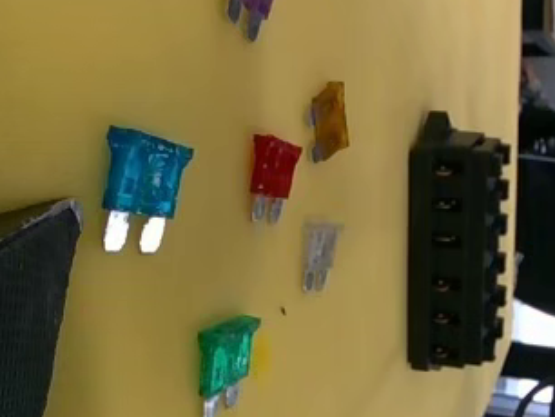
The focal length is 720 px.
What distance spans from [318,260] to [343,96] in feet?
0.17

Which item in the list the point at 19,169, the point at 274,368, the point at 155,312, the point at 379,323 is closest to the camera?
the point at 19,169

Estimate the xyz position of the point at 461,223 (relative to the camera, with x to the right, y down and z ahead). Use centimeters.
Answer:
(7.4, 0.6, 29.0)

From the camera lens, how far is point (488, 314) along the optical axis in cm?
30.1

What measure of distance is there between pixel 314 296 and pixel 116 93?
0.356 ft

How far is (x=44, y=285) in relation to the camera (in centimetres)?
8.3

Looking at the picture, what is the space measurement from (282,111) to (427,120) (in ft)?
0.53

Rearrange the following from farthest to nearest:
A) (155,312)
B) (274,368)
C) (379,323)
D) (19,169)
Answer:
(379,323), (274,368), (155,312), (19,169)

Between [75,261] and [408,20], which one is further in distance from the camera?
[408,20]

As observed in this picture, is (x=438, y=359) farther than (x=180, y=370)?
Yes

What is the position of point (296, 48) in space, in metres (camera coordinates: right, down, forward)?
(0.005, -0.042, 0.183)

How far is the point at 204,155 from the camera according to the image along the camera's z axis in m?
0.14

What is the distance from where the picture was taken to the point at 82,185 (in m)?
0.11

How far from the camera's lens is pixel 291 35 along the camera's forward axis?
7.06 inches

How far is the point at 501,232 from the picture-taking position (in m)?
0.31

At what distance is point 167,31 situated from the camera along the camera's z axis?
0.415 feet

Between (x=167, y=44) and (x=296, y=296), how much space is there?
88 millimetres

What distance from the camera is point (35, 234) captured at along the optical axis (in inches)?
3.23

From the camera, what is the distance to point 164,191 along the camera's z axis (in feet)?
0.41

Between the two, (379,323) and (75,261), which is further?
(379,323)

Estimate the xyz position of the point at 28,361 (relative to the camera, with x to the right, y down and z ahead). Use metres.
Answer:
(-0.028, 0.017, 0.079)

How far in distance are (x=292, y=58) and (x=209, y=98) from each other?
0.04 meters
